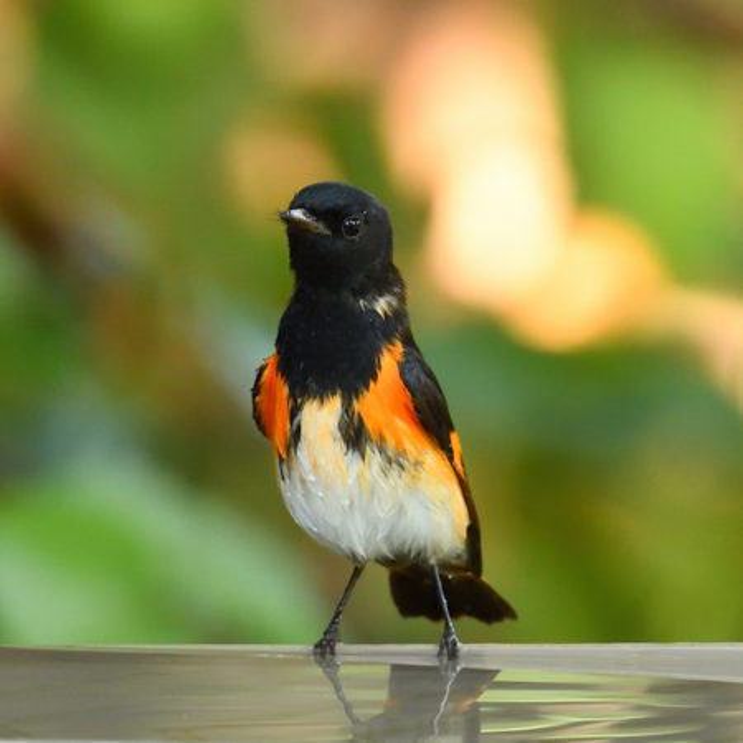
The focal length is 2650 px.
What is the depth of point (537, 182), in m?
0.718
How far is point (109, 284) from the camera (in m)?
0.677
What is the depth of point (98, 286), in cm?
67.3
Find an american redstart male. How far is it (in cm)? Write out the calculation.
Pixel: (369, 420)
Opposite edges: (302, 189), (441, 654)
Size in pixels = √((441 - 302)² + (654 - 189)²) = 485 px
Physical size ≈ 9.5 cm
Distance = focal length · physical size / size in pixels = 2650 · 9.5 / 485 = 51.9 cm
